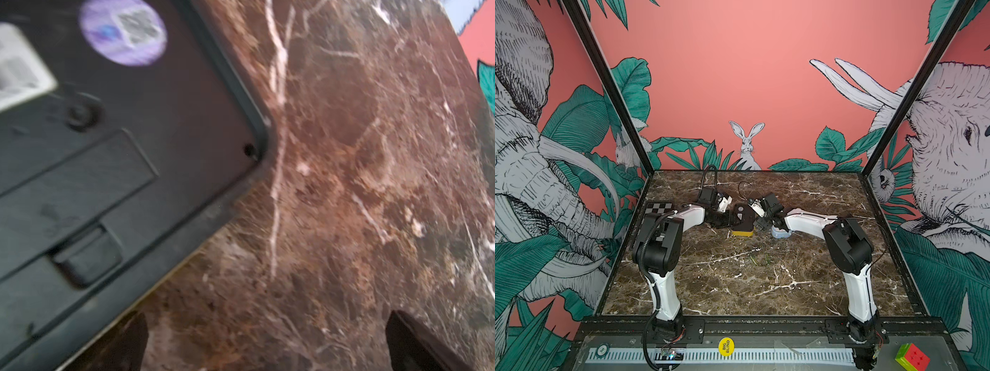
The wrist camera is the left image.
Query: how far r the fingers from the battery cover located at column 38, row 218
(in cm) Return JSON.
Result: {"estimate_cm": 8.2}
